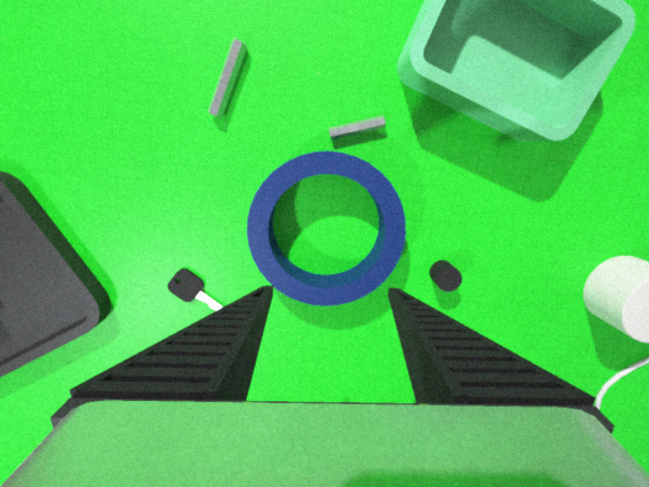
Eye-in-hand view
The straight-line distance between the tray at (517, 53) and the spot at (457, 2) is 49 mm.
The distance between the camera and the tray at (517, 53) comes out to 207 mm.
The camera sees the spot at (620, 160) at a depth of 229 mm.
